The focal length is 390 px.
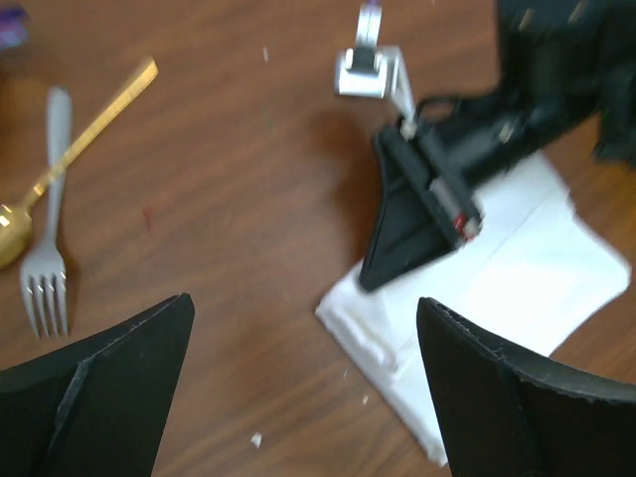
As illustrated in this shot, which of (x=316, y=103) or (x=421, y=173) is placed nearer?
(x=421, y=173)

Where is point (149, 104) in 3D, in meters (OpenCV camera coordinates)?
(-0.148, -0.115, 0.324)

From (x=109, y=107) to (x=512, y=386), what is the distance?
13.82 inches

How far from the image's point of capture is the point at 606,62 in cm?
21.4

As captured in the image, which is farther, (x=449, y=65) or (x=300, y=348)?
(x=449, y=65)

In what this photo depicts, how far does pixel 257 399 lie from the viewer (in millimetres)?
295

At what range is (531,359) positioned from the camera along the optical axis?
88mm

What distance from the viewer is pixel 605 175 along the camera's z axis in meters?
0.406

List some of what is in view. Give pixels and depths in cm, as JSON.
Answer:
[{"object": "gold spoon", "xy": [83, 137], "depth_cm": 30.7}]

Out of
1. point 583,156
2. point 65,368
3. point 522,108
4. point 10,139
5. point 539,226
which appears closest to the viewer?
point 65,368

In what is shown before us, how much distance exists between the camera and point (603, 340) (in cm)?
36.5

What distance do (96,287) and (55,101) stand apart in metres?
0.155

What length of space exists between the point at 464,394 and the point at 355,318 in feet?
0.720

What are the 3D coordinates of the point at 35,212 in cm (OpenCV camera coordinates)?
(-21.8, -2.2, 28.8)

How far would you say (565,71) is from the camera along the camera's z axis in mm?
218

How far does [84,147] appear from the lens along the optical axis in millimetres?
306

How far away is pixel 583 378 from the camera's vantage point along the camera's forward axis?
3.03 inches

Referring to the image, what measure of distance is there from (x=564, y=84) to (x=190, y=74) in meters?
0.288
